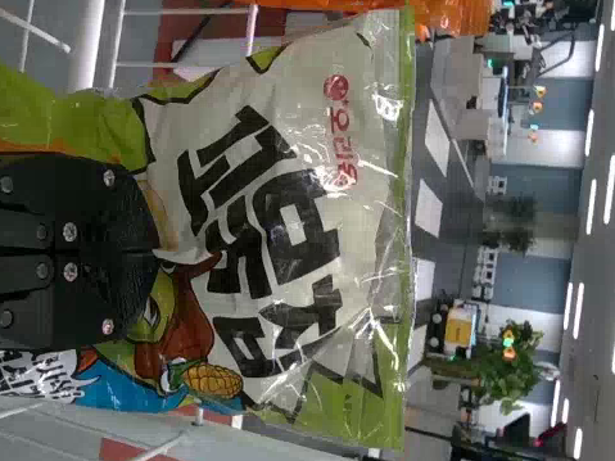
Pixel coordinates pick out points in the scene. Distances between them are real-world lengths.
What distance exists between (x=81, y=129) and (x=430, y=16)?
0.15 m

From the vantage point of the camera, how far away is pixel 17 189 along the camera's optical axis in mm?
115

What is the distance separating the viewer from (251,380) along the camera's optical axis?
0.550 ft

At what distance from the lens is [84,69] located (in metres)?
0.27

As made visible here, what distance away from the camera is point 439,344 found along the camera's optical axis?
6.62 meters

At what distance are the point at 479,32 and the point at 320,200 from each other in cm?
10.1

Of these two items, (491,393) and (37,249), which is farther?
(491,393)

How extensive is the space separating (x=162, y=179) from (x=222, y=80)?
1.63 inches

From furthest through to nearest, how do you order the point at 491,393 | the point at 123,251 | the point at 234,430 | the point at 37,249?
1. the point at 491,393
2. the point at 234,430
3. the point at 123,251
4. the point at 37,249

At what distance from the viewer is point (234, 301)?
16.8 cm

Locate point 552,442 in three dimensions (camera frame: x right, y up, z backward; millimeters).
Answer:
(2545, -2208, -5045)

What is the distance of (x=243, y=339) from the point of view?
0.550 feet

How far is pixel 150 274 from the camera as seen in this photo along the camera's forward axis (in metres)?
0.16

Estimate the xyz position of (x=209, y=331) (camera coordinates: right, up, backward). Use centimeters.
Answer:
(-3.3, -3.4, -17.0)

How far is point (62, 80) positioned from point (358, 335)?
21.1 cm

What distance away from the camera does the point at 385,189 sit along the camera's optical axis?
0.565ft

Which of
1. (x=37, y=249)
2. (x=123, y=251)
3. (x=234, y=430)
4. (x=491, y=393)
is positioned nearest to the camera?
(x=37, y=249)

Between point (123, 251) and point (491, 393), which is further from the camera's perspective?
point (491, 393)

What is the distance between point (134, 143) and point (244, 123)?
4.8cm

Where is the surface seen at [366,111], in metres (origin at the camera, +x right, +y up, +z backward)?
(0.020, 0.040, -0.172)

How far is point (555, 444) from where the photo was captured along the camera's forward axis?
5.04 meters

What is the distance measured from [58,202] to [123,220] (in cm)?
2.5

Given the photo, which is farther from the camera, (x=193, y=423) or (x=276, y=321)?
(x=193, y=423)
